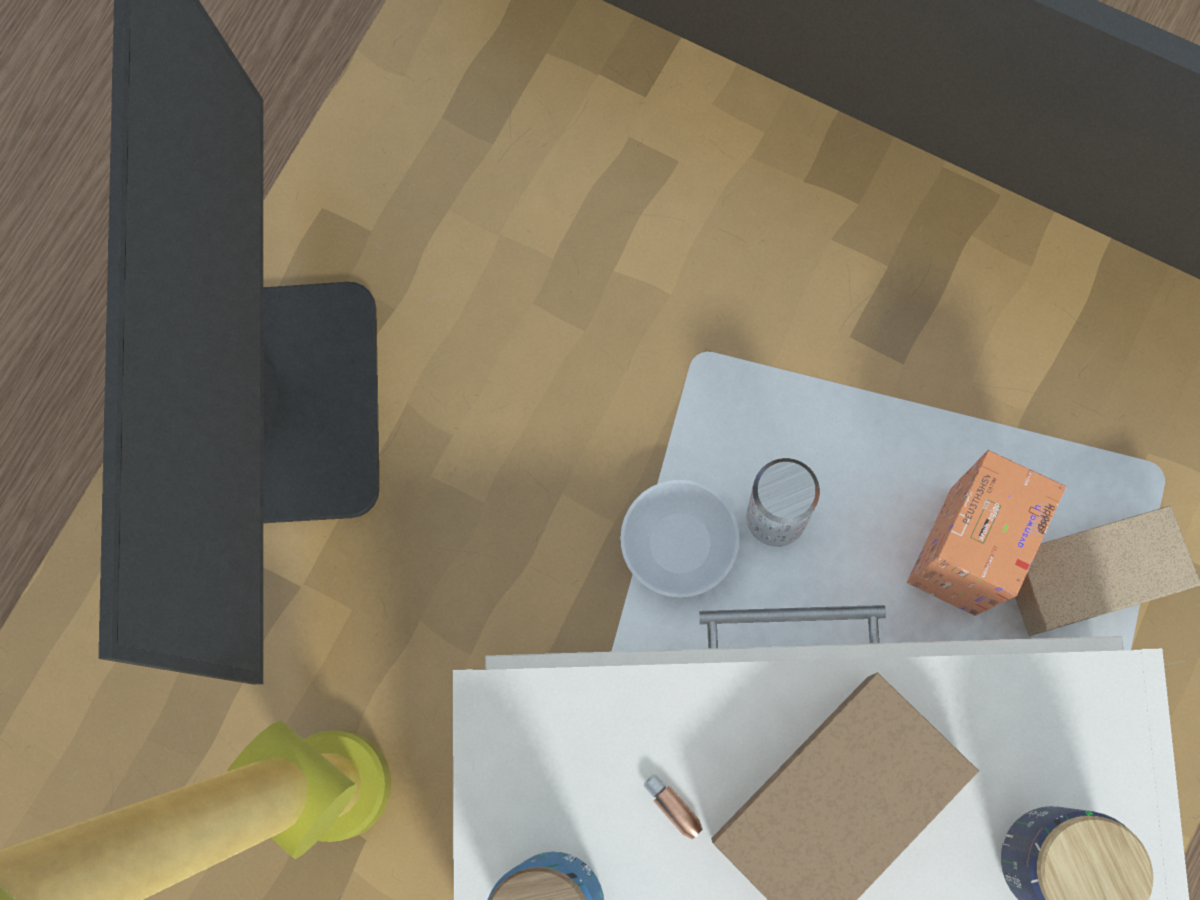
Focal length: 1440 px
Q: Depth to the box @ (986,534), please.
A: 109.3cm
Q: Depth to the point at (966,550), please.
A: 109.1cm
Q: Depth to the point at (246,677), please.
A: 113.4cm
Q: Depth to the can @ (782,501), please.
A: 113.6cm
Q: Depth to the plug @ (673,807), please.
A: 104.3cm
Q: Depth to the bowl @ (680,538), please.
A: 126.6cm
